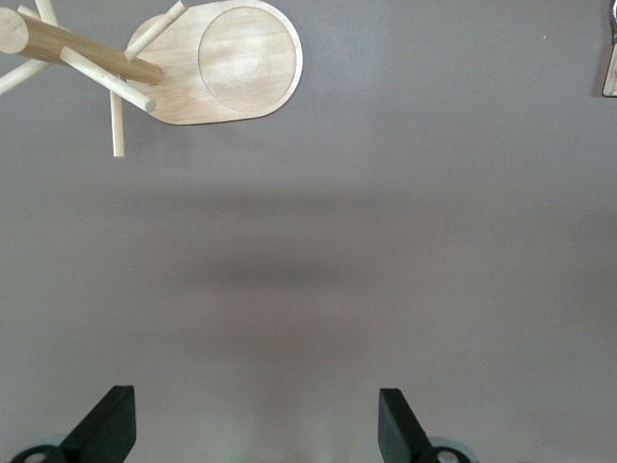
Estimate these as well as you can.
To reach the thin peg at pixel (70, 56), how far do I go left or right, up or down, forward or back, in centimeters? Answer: left 13.6 centimeters, up 17.5 centimeters and forward 13.0 centimeters
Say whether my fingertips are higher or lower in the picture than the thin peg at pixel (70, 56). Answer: lower
